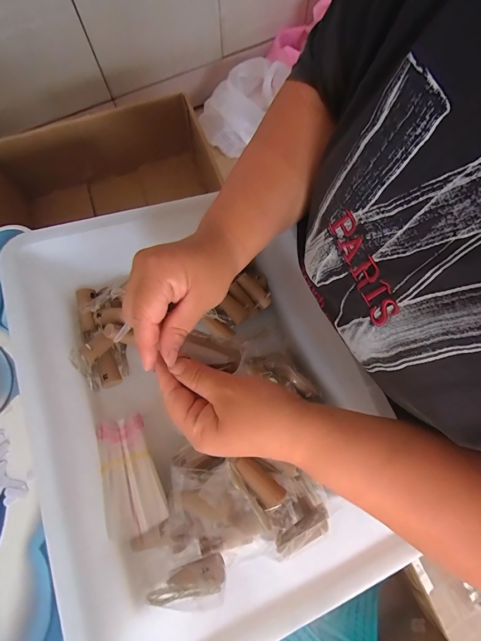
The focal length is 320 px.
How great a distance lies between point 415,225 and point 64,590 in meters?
0.375

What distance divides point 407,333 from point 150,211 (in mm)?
258

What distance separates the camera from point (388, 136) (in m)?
0.196

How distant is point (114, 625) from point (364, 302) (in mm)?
308

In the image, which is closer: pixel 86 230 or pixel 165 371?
pixel 165 371

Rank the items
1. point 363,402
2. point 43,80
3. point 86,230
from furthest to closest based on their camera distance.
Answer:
point 43,80 → point 363,402 → point 86,230

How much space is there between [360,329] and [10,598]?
366 mm

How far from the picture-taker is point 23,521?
287 millimetres

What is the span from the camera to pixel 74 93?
3.201 feet

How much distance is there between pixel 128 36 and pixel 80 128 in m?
0.436

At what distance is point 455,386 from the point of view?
0.617 feet

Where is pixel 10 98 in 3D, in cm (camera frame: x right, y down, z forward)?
(-62.2, -60.0, 85.5)

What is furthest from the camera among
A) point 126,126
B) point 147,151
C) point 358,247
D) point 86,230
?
point 147,151

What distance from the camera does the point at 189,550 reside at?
0.955 feet

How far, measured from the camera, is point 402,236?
205mm

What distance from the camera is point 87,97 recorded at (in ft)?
3.349

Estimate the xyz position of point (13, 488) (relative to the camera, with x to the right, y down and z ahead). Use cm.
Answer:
(-21.2, 15.7, 29.5)

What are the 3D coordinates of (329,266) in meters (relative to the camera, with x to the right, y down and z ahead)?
(0.071, -0.043, 0.254)

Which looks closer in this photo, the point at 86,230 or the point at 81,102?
the point at 86,230

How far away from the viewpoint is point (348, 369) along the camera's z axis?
14.60 inches

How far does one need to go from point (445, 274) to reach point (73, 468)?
1.178 ft

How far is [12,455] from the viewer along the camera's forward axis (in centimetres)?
30.3

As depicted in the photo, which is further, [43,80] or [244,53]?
[244,53]
